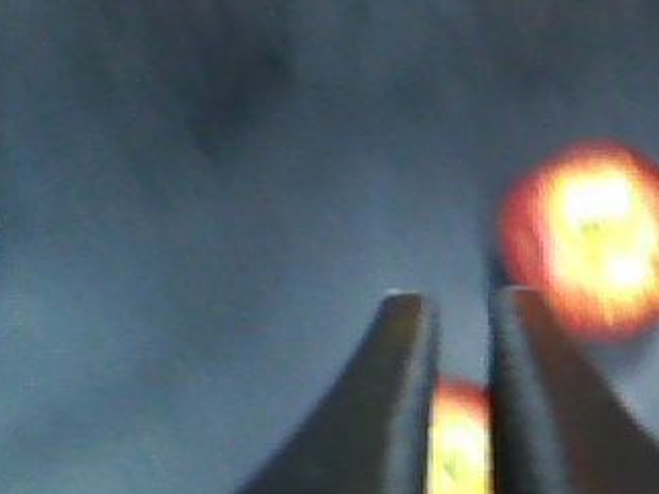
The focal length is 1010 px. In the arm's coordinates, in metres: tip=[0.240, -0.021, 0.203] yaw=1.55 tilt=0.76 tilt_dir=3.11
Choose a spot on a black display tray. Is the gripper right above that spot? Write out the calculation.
Black display tray: pixel (251, 80)
Spot straight below the gripper: (461, 365)
Gap right in the picture ~ -0.093 m
Gap up in the picture ~ 0.185 m
Picture right, in the arm's axes = (cos(yaw), sin(yaw)) = (cos(1.55), sin(1.55)) = (0.021, 1.000)
Picture up, in the arm's axes = (-sin(yaw), cos(yaw)) = (-1.000, 0.021)
Move = gap right * picture right + gap up * picture up = -0.093 * (0.021, 1.000) + 0.185 * (-1.000, 0.021) = (-0.187, -0.089) m
Target = tip + move = (0.240, -0.021) + (-0.187, -0.089) = (0.053, -0.110) m
Length of the move = sqrt((-0.187)**2 + (-0.089)**2) = 0.207 m
Lined up (within 0.02 m)? 0.207 >= 0.02, so no
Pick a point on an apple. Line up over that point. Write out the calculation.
Apple: pixel (594, 226)
Spot straight below the gripper: (461, 365)
Gap right in the picture ~ 0.056 m
Gap up in the picture ~ 0.087 m
Picture right, in the arm's axes = (cos(yaw), sin(yaw)) = (cos(1.55), sin(1.55)) = (0.021, 1.000)
Picture up, in the arm's axes = (-sin(yaw), cos(yaw)) = (-1.000, 0.021)
Move = gap right * picture right + gap up * picture up = 0.056 * (0.021, 1.000) + 0.087 * (-1.000, 0.021) = (-0.086, 0.058) m
Target = tip + move = (0.240, -0.021) + (-0.086, 0.058) = (0.154, 0.037) m
Length of the move = sqrt((-0.086)**2 + 0.058**2) = 0.104 m
Lined up already (within 0.02 m)? 0.104 >= 0.02, so no
